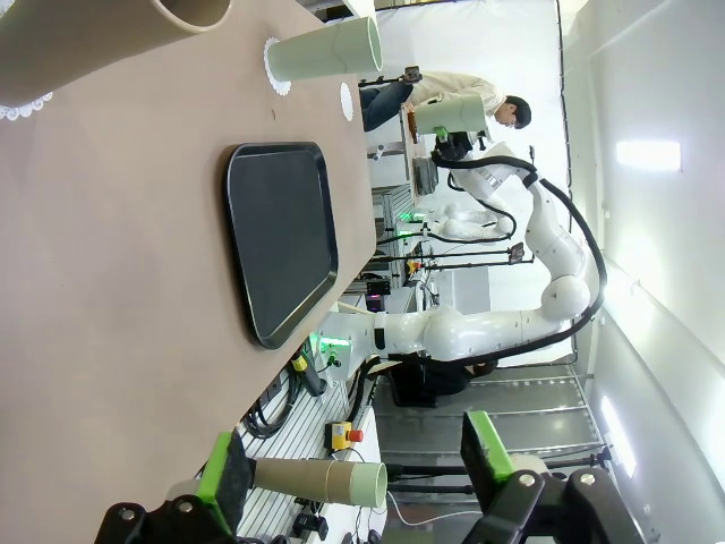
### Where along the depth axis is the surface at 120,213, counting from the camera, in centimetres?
Looks like 28.8 cm.

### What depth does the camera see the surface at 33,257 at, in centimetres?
I'd estimate 20.7 cm.

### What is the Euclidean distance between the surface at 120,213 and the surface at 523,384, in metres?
Close to 4.383 m.

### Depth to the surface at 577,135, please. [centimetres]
Looks like 326.9 cm.

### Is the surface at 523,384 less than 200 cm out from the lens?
no

